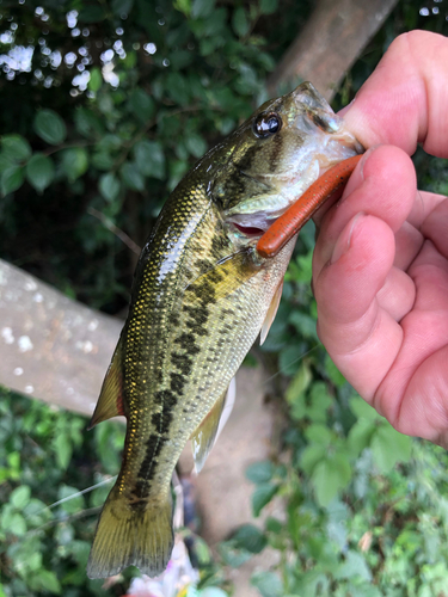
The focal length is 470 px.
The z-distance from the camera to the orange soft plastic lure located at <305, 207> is 13.7 cm.
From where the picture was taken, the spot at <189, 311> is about 15.9 cm away.
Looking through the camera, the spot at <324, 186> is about 14.0 cm away.
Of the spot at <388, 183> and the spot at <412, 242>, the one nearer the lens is the spot at <388, 183>.
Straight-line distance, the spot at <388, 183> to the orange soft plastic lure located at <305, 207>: 2.4 cm.
